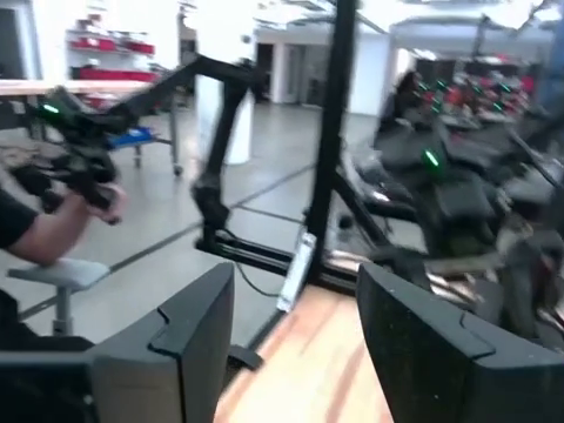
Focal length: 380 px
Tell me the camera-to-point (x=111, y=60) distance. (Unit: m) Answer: 5.05
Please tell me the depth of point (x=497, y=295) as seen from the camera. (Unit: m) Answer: 0.75
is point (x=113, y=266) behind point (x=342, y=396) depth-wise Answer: yes
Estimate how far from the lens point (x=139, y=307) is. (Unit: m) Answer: 2.14
